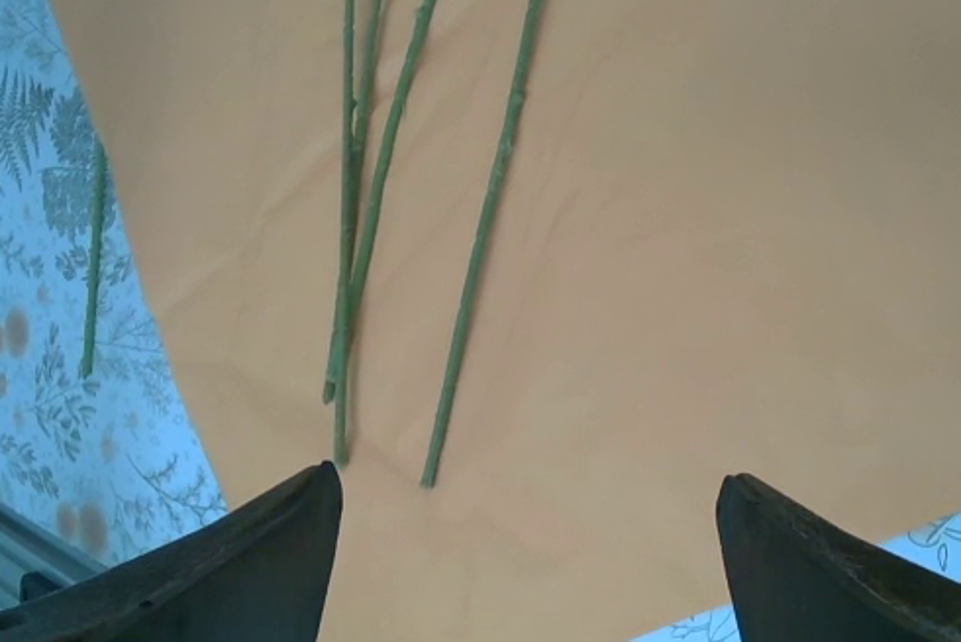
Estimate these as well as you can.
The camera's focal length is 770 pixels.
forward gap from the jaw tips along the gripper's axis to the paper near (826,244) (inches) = 5.1
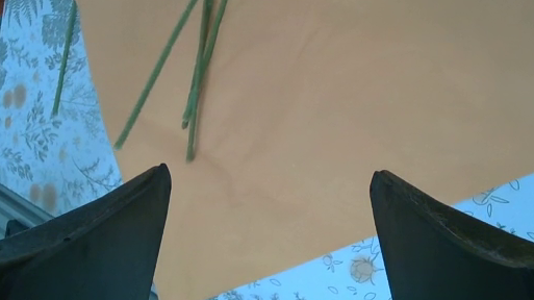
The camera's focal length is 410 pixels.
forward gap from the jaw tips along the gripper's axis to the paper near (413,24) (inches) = 6.9
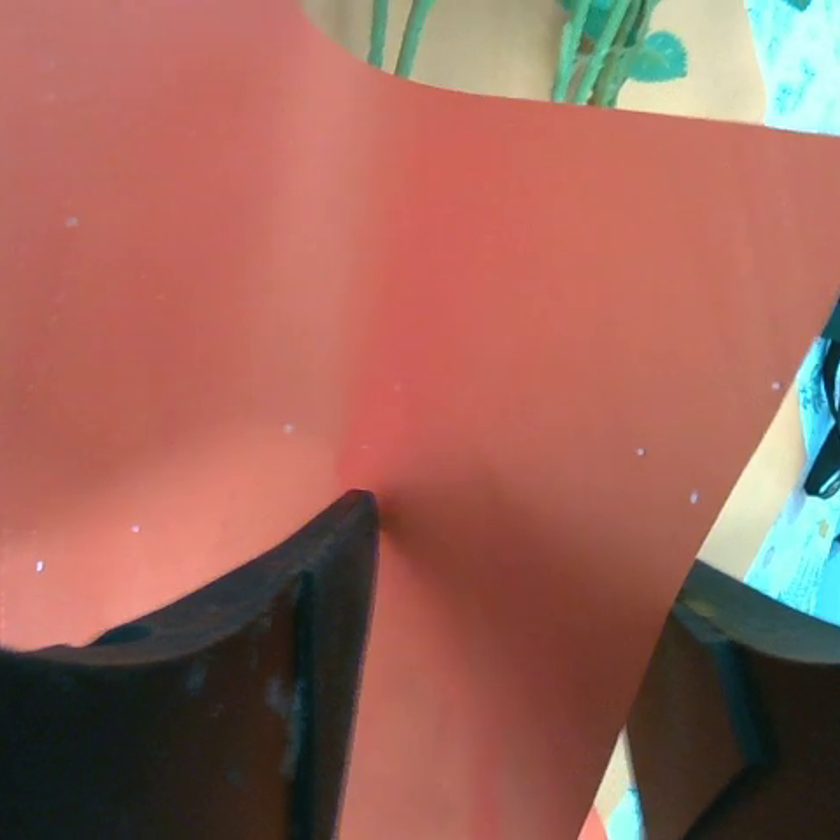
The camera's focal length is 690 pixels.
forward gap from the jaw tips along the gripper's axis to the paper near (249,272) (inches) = 2.2
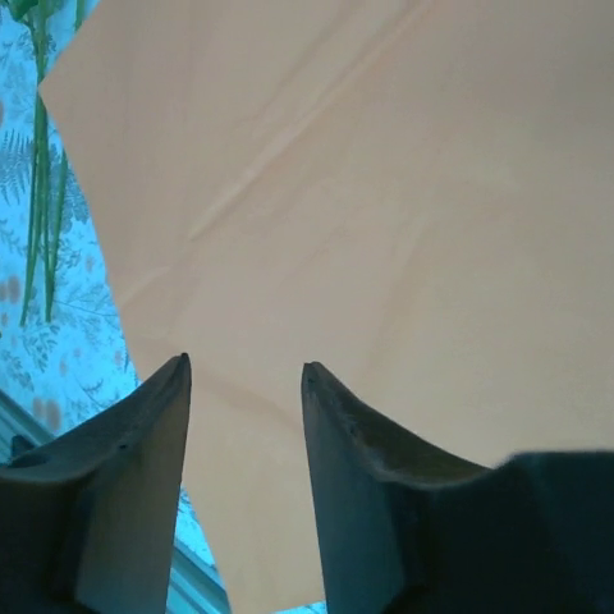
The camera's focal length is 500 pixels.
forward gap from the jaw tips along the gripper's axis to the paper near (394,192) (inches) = 6.2
